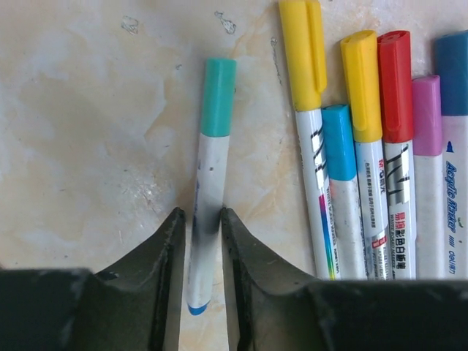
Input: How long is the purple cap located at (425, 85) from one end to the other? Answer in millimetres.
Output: 31 mm
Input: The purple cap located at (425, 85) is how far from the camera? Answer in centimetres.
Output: 11.9 cm
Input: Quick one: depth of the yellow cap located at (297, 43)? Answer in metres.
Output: 0.116 m
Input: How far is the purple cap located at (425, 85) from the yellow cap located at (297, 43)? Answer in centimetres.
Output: 5.2 cm
